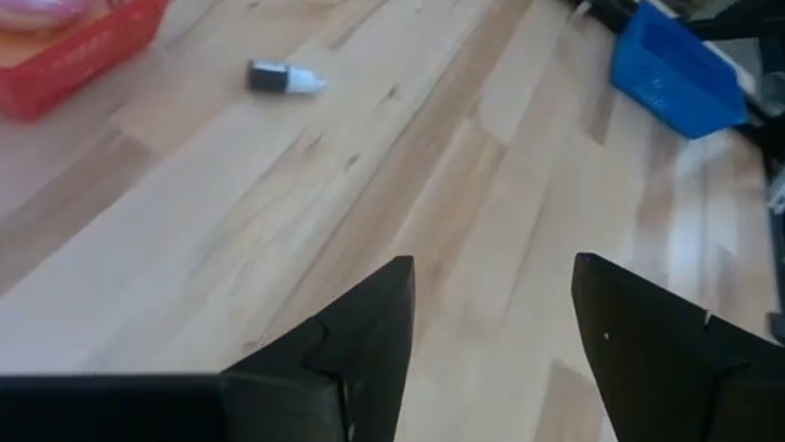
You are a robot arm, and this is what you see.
The left/right displacement of the small red basket at (26, 88) relative to the tool tip is 208 millimetres to the left.
The forward distance from the fingertips along the approach axis to the small red basket at (26, 88) is 124 millimetres.
The fingertips would draw even with the small bottle at (277, 78) after a forward move of 219 millimetres.
On the wrist cam picture, the small bottle at (277, 78) is away from where the fingers aim, vertically, by 17 millimetres up.
The side offset from the fingertips to the small bottle at (277, 78) works out to 127 millimetres to the left.
